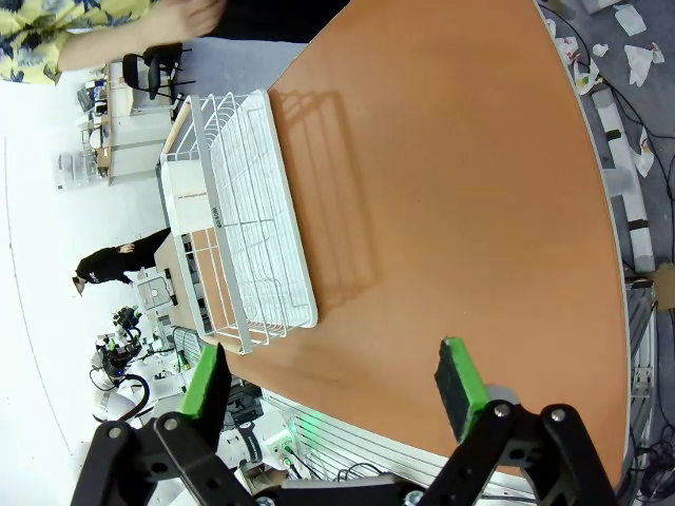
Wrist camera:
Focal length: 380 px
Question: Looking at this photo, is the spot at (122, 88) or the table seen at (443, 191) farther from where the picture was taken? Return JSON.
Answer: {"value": "spot at (122, 88)"}

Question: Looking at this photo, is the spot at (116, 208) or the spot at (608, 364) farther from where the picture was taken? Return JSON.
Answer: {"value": "spot at (116, 208)"}

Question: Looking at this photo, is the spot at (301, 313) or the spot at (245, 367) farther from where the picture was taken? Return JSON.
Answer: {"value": "spot at (245, 367)"}

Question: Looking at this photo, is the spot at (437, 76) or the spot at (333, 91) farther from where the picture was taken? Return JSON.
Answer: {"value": "spot at (333, 91)"}

